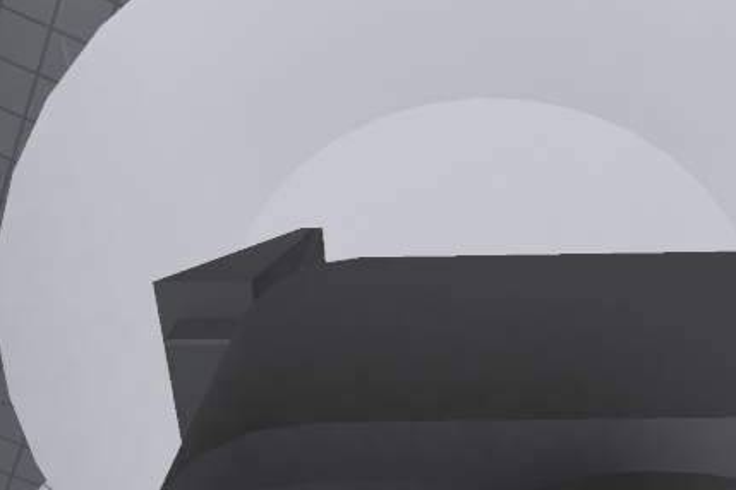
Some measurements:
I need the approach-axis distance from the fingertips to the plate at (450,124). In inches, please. Approx. 1.0 inches
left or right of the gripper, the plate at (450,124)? Left
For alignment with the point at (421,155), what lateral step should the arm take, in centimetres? Left by 2.4 centimetres
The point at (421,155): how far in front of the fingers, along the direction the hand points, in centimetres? Approx. 2.7 centimetres
